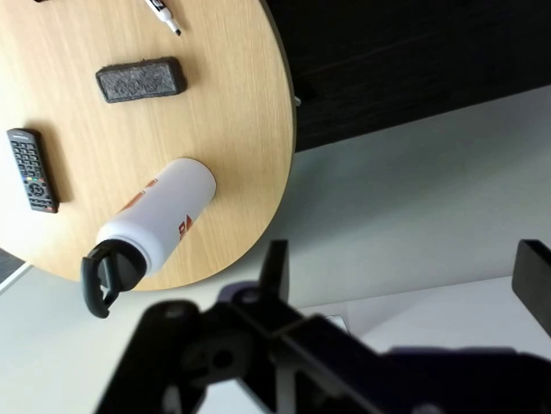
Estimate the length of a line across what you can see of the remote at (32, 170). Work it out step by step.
Real size ≈ 15.7 cm
Endpoints: (22, 129), (44, 212)
Size in pixels = sqrt((44 - 22)^2 + (212 - 129)^2) = 86 px
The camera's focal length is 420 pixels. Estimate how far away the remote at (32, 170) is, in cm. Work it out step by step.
Depth = focal length * real size / size in pixels = 420 * 15.7 / 86 = 76.7 cm
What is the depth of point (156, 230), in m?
0.57
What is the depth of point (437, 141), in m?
1.12
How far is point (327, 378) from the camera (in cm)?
8.1
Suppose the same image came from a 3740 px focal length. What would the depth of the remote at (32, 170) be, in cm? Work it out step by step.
Depth = focal length * real size / size in pixels = 3740 * 15.7 / 86 = 682.8 cm
